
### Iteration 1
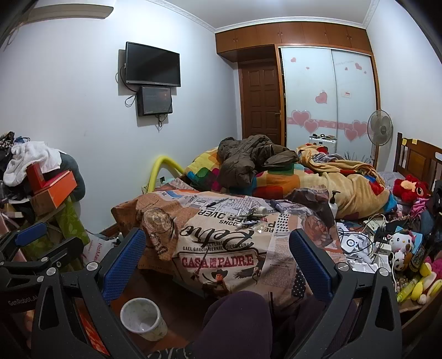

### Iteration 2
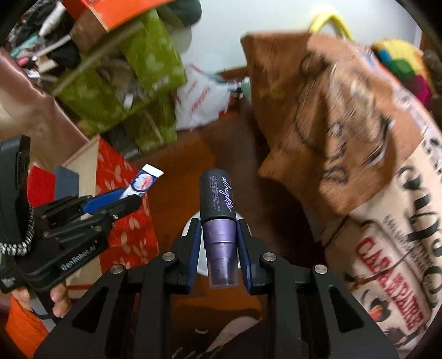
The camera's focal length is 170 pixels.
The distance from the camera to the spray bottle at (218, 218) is 109 millimetres.
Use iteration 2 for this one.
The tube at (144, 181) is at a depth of 186 millimetres.
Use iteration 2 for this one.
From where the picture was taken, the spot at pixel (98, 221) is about 113 millimetres away.
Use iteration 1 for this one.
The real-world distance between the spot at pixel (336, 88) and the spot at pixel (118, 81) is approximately 2635 millimetres.
